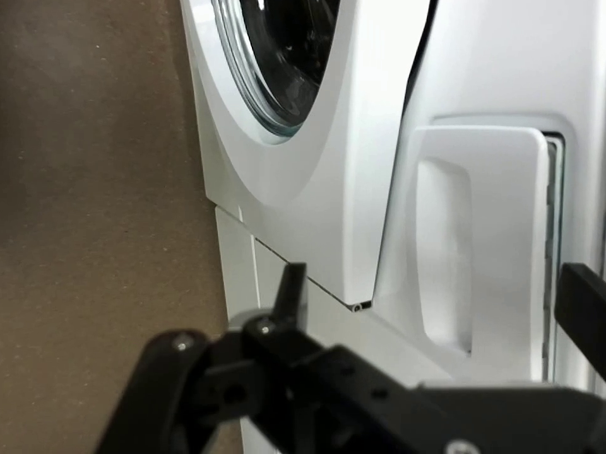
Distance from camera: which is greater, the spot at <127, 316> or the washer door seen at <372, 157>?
spot at <127, 316>

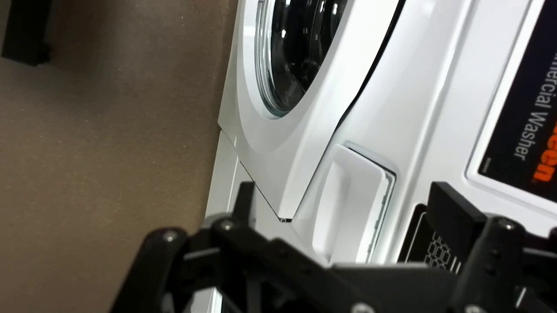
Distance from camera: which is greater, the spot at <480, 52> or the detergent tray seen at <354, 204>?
detergent tray seen at <354, 204>

